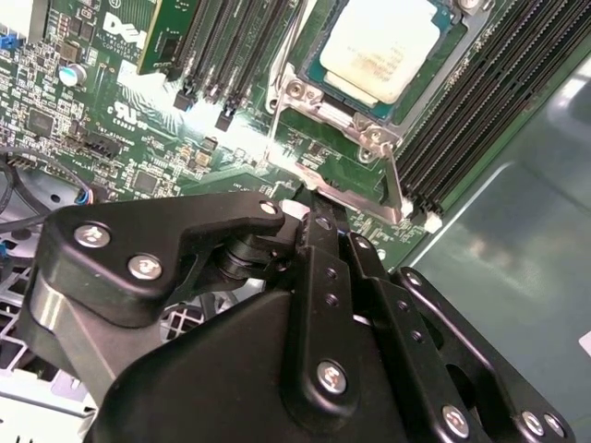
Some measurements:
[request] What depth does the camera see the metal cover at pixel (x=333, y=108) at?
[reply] 17.9cm
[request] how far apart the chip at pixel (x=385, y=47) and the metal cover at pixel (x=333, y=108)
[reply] 3.5cm
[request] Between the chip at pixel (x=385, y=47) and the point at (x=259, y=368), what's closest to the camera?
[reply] the point at (x=259, y=368)
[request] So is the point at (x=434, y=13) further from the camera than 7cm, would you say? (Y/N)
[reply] Y
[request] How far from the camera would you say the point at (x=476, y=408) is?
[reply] 9.0cm
